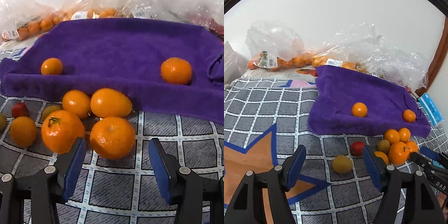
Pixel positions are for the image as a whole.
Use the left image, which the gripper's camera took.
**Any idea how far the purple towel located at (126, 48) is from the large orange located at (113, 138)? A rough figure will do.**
roughly 19 cm

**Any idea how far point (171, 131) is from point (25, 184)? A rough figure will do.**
roughly 14 cm

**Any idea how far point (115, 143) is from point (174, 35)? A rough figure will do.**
roughly 26 cm

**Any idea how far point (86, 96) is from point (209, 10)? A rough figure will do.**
roughly 30 cm

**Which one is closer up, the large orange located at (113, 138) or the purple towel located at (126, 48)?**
the large orange

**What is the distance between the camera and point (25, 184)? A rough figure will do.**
roughly 7 cm

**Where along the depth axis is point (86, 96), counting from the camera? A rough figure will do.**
roughly 16 cm

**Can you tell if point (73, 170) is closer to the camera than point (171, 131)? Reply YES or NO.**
YES

